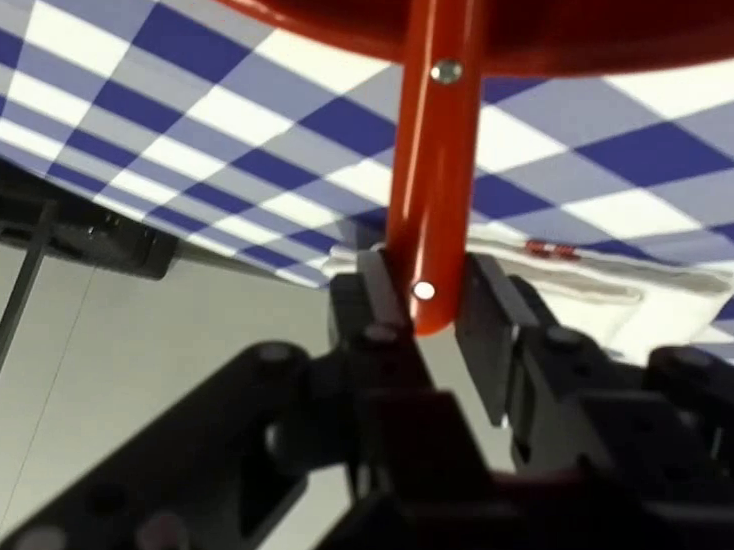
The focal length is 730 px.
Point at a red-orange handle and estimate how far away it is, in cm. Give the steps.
Position in the image: (438, 130)
Opposite edges: (396, 141), (474, 149)
Apparent size = √((474 - 396)² + (149 - 141)²) = 78 px
True size ≈ 1.6 cm
Depth = focal length · true size / apparent size = 730 · 1.6 / 78 = 15.0 cm
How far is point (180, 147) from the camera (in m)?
0.399
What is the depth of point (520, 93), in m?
0.252
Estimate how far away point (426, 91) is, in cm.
14.7
